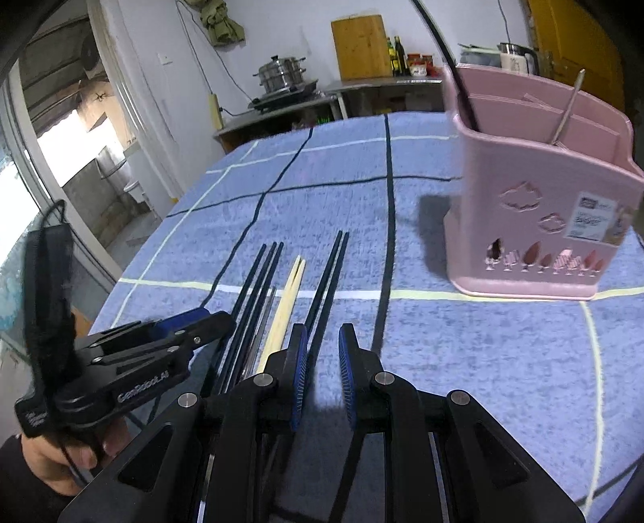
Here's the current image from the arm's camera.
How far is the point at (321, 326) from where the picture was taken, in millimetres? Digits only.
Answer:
168
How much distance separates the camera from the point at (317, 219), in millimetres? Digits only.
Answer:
254
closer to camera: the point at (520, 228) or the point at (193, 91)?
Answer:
point at (520, 228)
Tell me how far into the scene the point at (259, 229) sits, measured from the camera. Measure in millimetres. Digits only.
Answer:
274
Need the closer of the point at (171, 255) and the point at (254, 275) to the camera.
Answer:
point at (254, 275)
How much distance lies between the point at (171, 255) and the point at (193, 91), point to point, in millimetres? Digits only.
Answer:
1271
